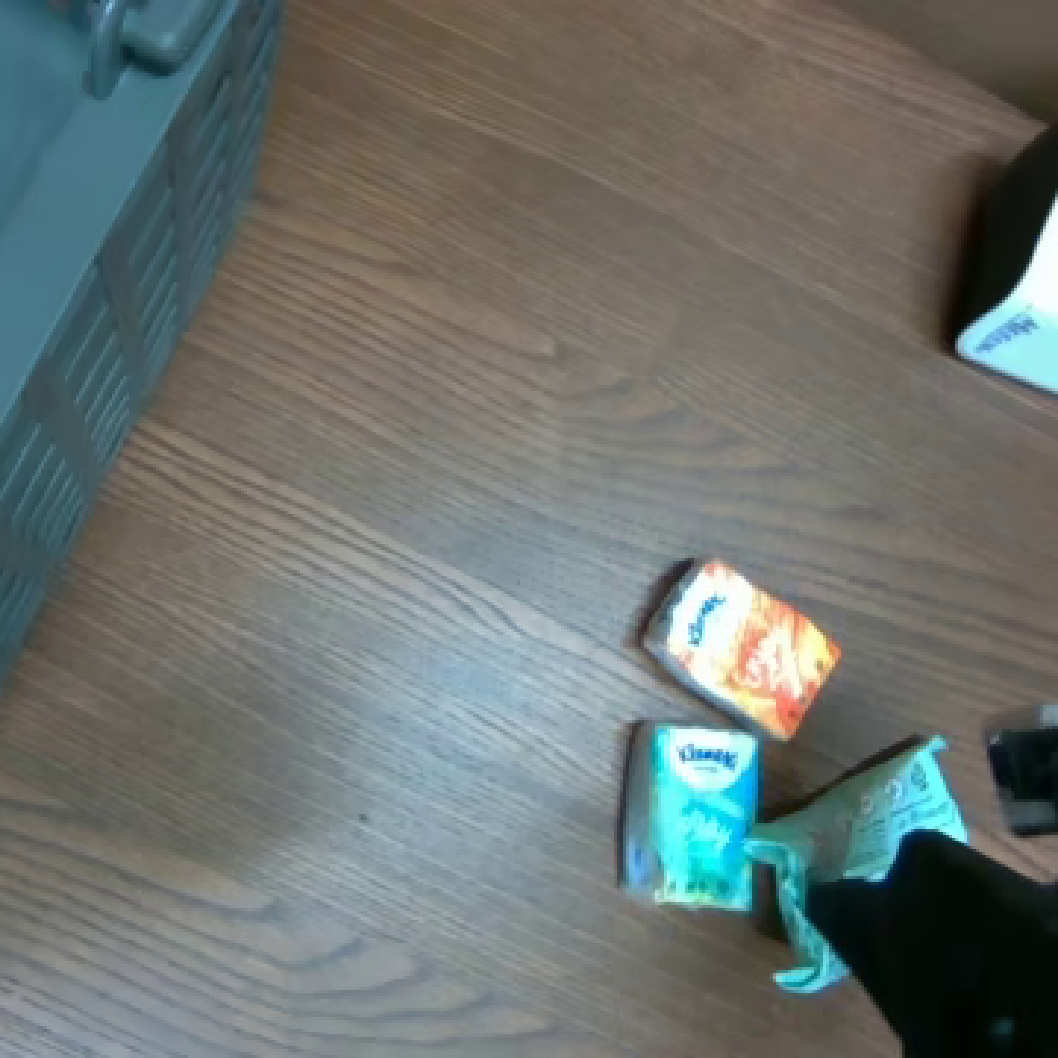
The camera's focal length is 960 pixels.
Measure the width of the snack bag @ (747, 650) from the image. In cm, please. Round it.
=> 5cm, roughly.
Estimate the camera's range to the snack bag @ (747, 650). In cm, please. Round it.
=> That's 42cm.
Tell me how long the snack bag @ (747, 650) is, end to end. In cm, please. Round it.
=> It's 8cm long.
